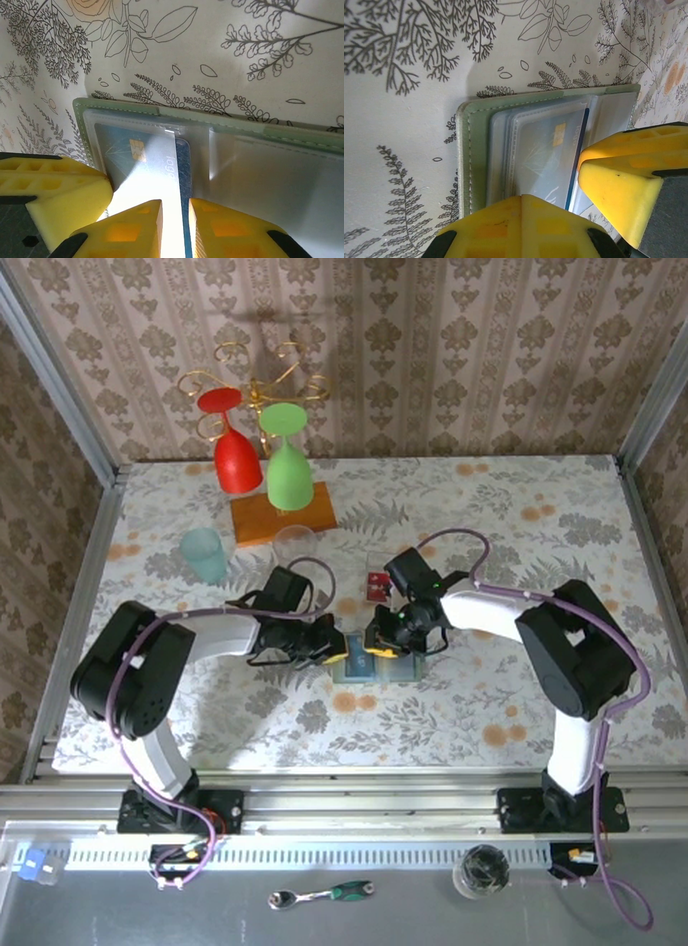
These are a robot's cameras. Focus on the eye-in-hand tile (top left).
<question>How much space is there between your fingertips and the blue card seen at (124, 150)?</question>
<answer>1.4 in in a straight line.</answer>
